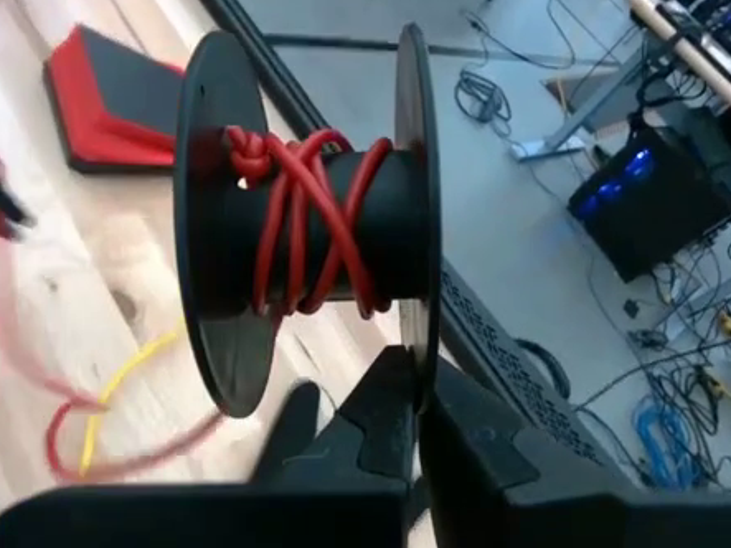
Prompt: Straight-line distance, point (507, 185) to point (683, 233)? Report lengths in m. Leave out the unit.
Response: 0.74

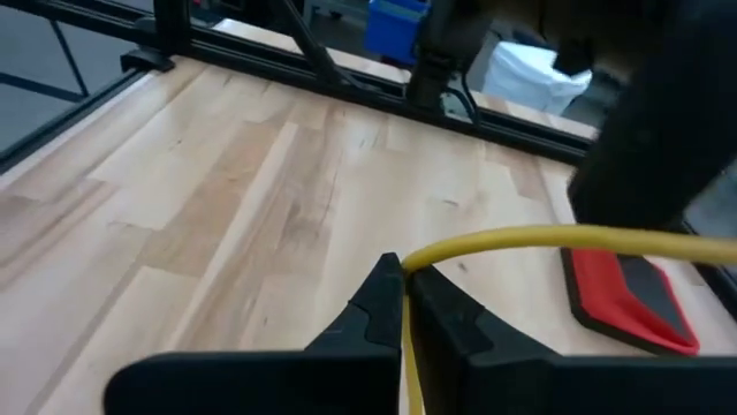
Prompt: Straight-line distance, point (65, 146) to point (10, 188)? Report lengths in m. Leave out the unit.
Response: 0.06

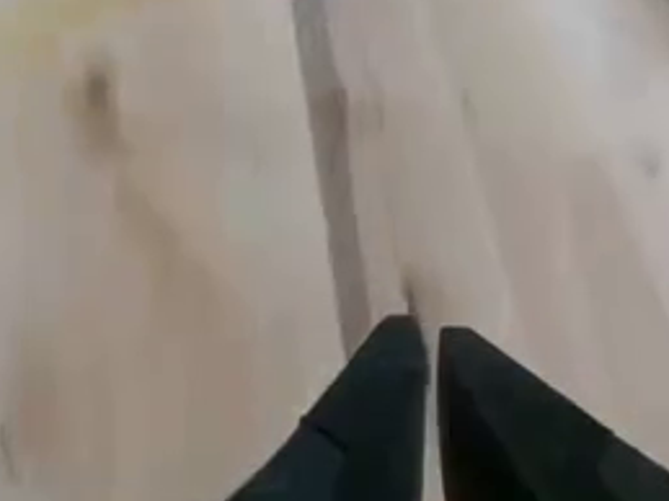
Prompt: Straight-line distance, point (502, 337) to point (300, 122)? Report lengths in m. Leave out the unit.
Response: 0.07

